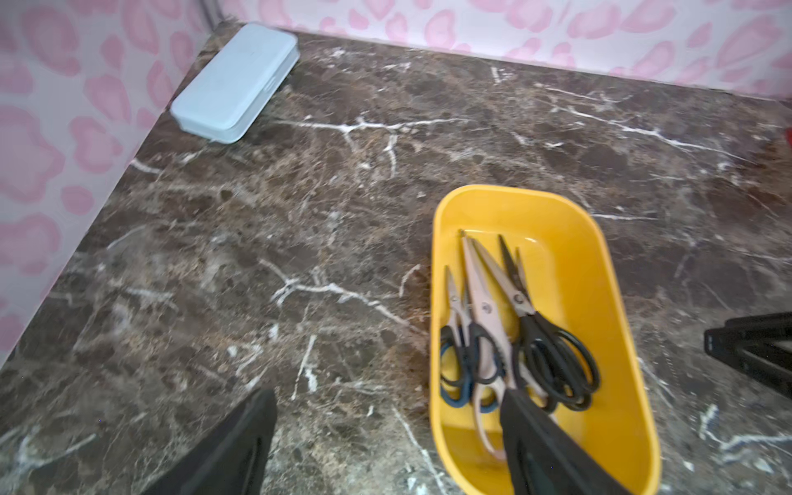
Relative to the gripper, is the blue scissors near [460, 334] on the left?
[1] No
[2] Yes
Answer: 1
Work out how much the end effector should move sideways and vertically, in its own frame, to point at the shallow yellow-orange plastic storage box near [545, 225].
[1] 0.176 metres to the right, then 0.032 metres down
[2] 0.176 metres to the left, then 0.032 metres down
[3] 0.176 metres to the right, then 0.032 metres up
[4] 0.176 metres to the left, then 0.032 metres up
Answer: 1
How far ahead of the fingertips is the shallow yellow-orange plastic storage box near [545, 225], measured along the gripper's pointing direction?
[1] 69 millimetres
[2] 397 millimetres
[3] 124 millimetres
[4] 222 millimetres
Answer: 4
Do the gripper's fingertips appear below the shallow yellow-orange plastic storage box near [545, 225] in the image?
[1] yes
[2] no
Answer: 1
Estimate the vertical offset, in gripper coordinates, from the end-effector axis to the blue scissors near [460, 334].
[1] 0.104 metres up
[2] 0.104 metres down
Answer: 2
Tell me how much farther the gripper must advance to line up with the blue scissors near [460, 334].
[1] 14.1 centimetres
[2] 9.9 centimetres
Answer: 1
